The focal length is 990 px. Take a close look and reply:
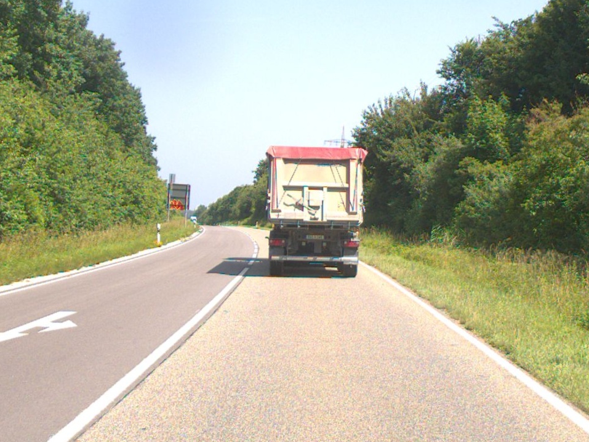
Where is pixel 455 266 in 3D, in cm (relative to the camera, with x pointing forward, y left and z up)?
(3130, -510, -136)

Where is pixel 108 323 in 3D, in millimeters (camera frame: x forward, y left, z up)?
(14378, 2666, -1403)

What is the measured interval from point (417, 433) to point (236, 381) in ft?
8.90

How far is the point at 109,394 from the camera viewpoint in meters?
8.66

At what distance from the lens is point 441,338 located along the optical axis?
13.3m

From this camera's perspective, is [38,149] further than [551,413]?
Yes

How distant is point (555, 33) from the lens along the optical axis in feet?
165

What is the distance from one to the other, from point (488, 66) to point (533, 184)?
29.9 metres

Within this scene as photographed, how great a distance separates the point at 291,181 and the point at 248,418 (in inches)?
720

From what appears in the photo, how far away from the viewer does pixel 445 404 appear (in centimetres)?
839

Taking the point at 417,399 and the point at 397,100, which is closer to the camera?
the point at 417,399

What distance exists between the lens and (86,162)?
179 feet

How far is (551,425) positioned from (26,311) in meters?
10.4

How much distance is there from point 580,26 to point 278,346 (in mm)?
39440

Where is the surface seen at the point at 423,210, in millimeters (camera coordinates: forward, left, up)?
(51340, -6704, 506)

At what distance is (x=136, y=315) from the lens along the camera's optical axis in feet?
51.0

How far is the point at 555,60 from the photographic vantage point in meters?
47.1

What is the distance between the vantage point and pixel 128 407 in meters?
8.15

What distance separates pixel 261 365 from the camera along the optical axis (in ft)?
34.9

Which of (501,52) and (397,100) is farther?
(397,100)

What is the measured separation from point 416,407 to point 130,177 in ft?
206

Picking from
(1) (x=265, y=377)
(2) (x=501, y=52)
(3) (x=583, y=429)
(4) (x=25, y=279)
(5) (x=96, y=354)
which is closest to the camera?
(3) (x=583, y=429)

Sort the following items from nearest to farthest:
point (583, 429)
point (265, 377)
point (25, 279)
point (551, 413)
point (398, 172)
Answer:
point (583, 429), point (551, 413), point (265, 377), point (25, 279), point (398, 172)
